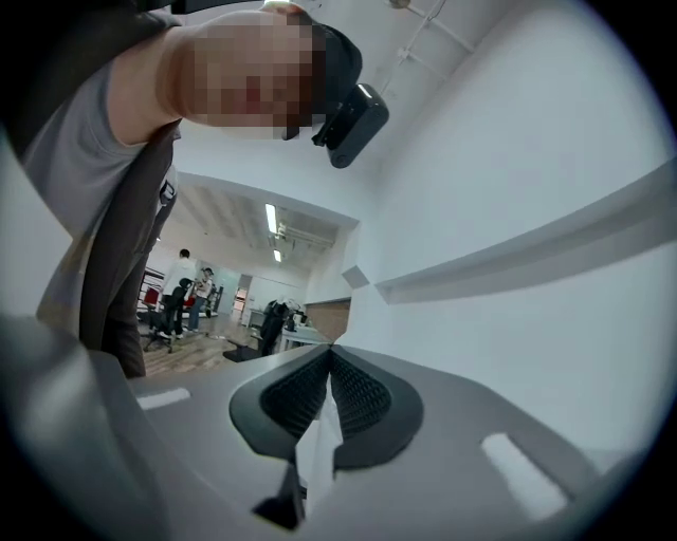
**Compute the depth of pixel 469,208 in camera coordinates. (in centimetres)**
Maybe 61.3 centimeters.

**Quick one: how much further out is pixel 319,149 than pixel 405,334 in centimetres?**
65.0 centimeters.

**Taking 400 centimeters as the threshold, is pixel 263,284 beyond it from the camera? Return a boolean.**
True

